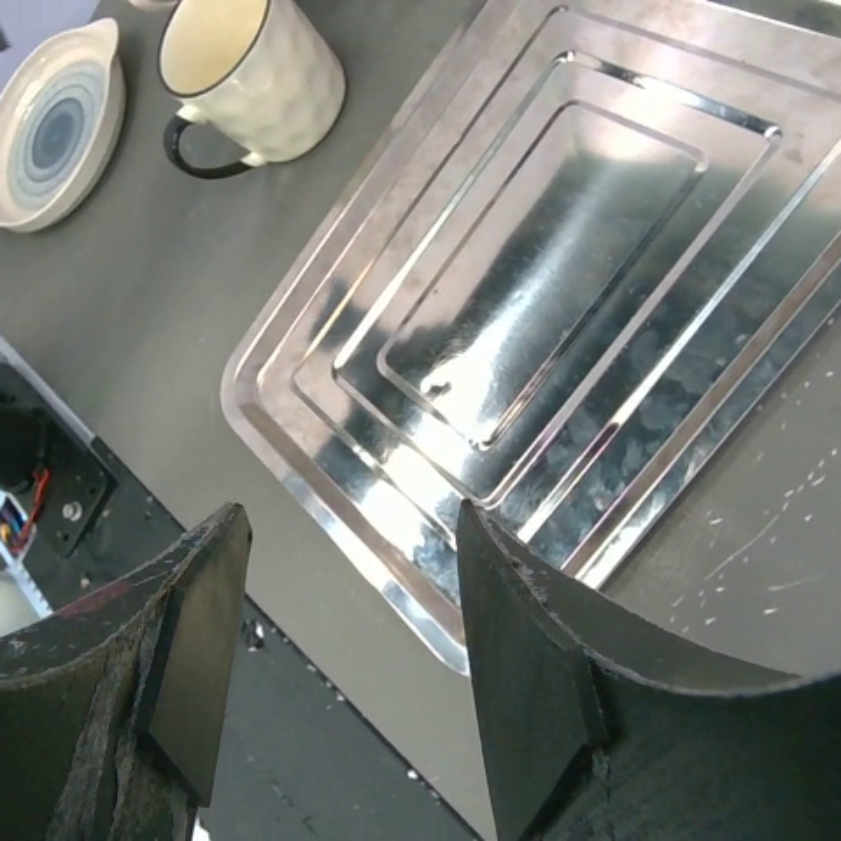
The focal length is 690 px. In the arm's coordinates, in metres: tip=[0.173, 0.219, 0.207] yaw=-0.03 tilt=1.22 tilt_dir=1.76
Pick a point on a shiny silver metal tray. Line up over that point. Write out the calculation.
Shiny silver metal tray: pixel (621, 200)
Spot straight below the gripper: (574, 577)
Error right in the image ≈ 0.039 m
Error up in the image ≈ 0.178 m
Image right, in the arm's axes = (cos(yaw), sin(yaw)) = (cos(-0.03), sin(-0.03)) = (1.000, -0.030)
Image up, in the arm's axes = (-sin(yaw), cos(yaw)) = (0.030, 1.000)
Move = error right × image right + error up × image up = 0.039 × (1.000, -0.030) + 0.178 × (0.030, 1.000) = (0.044, 0.177) m
New position = tip + move = (0.173, 0.219) + (0.044, 0.177) = (0.217, 0.396) m
Length of the move = √(0.044² + 0.177²) = 0.182 m
Lined up before the move (within 0.02 m)? 0.182 ≥ 0.02, so no
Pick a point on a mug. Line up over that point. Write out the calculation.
Mug: pixel (251, 69)
Spot straight below the gripper: (574, 577)
Error right in the image ≈ -0.137 m
Error up in the image ≈ 0.278 m
Image right, in the arm's axes = (cos(yaw), sin(yaw)) = (cos(-0.03), sin(-0.03)) = (1.000, -0.030)
Image up, in the arm's axes = (-sin(yaw), cos(yaw)) = (0.030, 1.000)
Move = error right × image right + error up × image up = -0.137 × (1.000, -0.030) + 0.278 × (0.030, 1.000) = (-0.129, 0.282) m
New position = tip + move = (0.173, 0.219) + (-0.129, 0.282) = (0.044, 0.501) m
Length of the move = √((-0.129)² + 0.282²) = 0.310 m
Lined up before the move (within 0.02 m)? 0.310 ≥ 0.02, so no
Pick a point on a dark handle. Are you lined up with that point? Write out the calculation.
Dark handle: pixel (197, 170)
Spot straight below the gripper: (574, 577)
Error right in the image ≈ -0.231 m
Error up in the image ≈ 0.281 m
Image right, in the arm's axes = (cos(yaw), sin(yaw)) = (cos(-0.03), sin(-0.03)) = (1.000, -0.030)
Image up, in the arm's axes = (-sin(yaw), cos(yaw)) = (0.030, 1.000)
Move = error right × image right + error up × image up = -0.231 × (1.000, -0.030) + 0.281 × (0.030, 1.000) = (-0.223, 0.288) m
New position = tip + move = (0.173, 0.219) + (-0.223, 0.288) = (-0.050, 0.507) m
Length of the move = √((-0.223)² + 0.288²) = 0.364 m
Lined up (within 0.02 m)? 0.364 ≥ 0.02, so no
